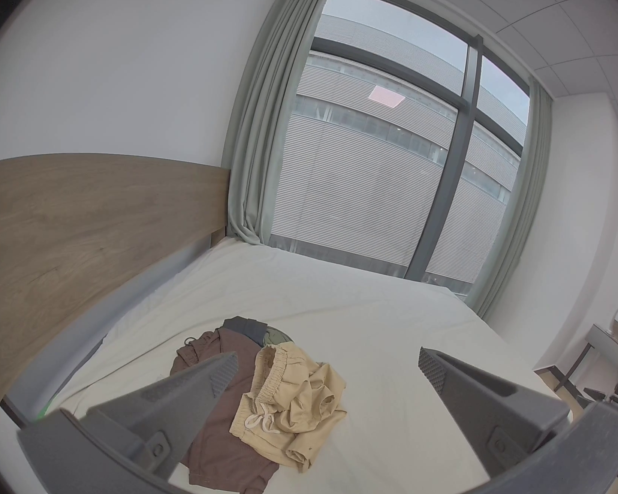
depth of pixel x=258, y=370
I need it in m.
about 0.433m

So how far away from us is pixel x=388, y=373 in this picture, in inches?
about 21.5in

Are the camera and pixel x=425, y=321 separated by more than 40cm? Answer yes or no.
yes

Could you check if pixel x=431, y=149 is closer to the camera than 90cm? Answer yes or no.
no

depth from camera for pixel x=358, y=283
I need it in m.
about 1.195m

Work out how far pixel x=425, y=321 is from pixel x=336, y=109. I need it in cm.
about 151.3cm

